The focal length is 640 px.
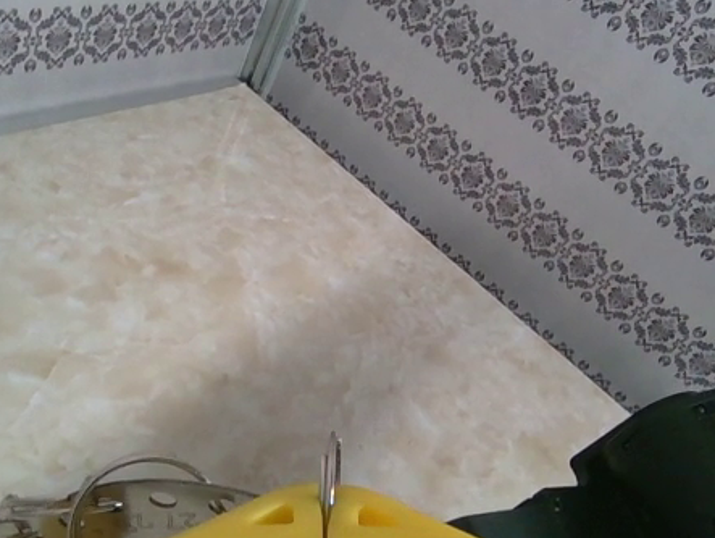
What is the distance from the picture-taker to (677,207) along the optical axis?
2.394ft

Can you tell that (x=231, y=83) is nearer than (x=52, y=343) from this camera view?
No

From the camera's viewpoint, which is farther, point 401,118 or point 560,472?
point 401,118

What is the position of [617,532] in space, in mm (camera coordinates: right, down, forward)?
(100, 101, 245)

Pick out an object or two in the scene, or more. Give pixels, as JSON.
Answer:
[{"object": "keyring", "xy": [328, 477]}]

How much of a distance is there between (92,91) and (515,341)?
0.58 meters

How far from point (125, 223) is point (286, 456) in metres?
0.28

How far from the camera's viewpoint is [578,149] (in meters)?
0.77

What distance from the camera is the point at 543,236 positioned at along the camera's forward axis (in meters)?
0.83

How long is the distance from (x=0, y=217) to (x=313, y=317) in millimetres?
303

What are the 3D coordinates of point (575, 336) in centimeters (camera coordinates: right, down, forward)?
(28.5, 8.9, 84.7)

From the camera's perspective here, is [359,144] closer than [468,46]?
No

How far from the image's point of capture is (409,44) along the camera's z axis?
0.84 meters

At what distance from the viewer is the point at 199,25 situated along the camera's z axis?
815 mm

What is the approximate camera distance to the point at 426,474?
1.846 ft

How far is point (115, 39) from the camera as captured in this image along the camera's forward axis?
2.352 feet

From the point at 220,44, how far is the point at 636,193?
570 mm

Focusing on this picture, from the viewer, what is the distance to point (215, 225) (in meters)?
0.67
